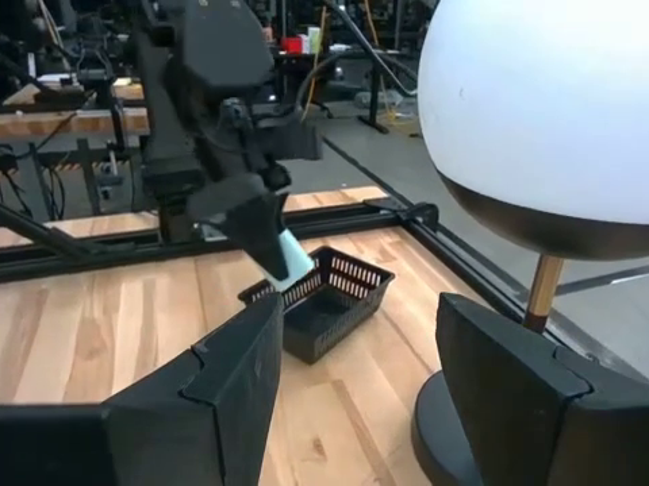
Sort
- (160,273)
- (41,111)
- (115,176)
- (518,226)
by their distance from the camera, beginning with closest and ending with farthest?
(518,226), (160,273), (41,111), (115,176)

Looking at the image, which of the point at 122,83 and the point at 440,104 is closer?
the point at 440,104

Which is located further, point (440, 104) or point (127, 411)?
point (440, 104)

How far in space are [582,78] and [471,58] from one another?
2.07 inches

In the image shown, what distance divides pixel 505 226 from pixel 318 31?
14.669 feet

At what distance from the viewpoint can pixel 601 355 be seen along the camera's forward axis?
176.4 cm

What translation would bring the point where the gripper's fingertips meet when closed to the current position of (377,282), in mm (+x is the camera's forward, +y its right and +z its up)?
(432, 54, -31)

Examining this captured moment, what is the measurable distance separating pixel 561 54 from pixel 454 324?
0.153 meters

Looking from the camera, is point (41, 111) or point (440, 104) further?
point (41, 111)

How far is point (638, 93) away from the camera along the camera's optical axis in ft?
0.580

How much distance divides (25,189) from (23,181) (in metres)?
0.030

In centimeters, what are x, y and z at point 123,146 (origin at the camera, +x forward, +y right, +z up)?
(150.4, -68.6, 33.1)

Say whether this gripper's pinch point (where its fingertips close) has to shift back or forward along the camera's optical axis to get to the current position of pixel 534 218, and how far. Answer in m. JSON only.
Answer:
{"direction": "forward", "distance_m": 0.111}

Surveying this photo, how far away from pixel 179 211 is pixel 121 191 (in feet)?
7.629

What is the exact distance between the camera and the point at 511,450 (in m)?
0.075

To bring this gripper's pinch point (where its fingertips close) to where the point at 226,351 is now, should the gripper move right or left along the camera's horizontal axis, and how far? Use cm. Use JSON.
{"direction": "left", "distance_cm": 2.7}

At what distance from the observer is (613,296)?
2.134 metres

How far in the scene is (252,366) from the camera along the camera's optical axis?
0.074m

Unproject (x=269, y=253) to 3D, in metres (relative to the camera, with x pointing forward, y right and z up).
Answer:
(0.373, -0.046, -0.008)

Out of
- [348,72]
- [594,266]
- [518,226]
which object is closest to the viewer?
[518,226]

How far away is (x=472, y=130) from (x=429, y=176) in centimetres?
351.1

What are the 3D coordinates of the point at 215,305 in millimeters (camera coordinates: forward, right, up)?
(553, -136, -79)

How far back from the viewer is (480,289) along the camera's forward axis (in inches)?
23.00

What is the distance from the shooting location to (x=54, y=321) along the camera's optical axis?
51.6cm

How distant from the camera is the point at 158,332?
504mm

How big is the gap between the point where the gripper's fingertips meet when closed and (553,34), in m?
0.160

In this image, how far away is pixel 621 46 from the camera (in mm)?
176
